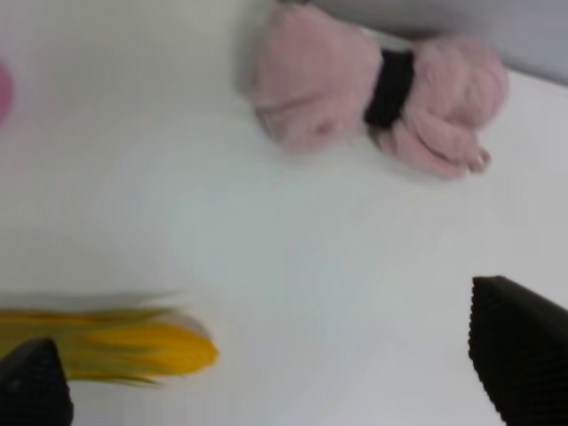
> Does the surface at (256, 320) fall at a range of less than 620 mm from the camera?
Yes.
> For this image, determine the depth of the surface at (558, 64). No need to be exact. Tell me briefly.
The camera is 428 mm from the surface at (558, 64).
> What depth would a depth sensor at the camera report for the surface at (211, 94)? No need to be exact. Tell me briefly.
I'd estimate 422 mm.
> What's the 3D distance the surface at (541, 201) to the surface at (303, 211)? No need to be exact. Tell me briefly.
approx 187 mm
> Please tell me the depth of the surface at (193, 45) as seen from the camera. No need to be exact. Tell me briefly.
It's roughly 425 mm from the lens.
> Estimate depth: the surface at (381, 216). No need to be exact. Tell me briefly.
It's roughly 417 mm from the lens.
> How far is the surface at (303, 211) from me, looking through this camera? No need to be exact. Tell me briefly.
Around 415 mm.
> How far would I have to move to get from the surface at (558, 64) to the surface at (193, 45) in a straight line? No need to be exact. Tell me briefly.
Close to 290 mm.
